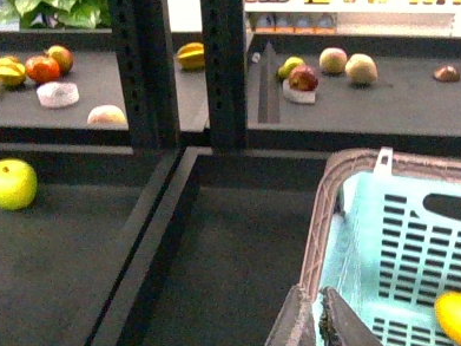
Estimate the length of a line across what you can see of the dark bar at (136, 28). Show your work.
True size ≈ 8.6 cm
Edge pixels: (113, 31), (167, 26)
Size in the image = √((167 - 113)² + (31 - 26)²) = 54 px
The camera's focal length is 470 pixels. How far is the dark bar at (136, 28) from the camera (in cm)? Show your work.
Depth = focal length · true size / size in the image = 470 · 8.6 / 54 = 74.9 cm
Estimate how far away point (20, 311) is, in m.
0.63
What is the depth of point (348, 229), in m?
0.47
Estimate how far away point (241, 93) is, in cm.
82.6
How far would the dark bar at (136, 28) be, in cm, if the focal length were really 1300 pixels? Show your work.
Depth = focal length · true size / size in the image = 1300 · 8.6 / 54 = 207.0 cm
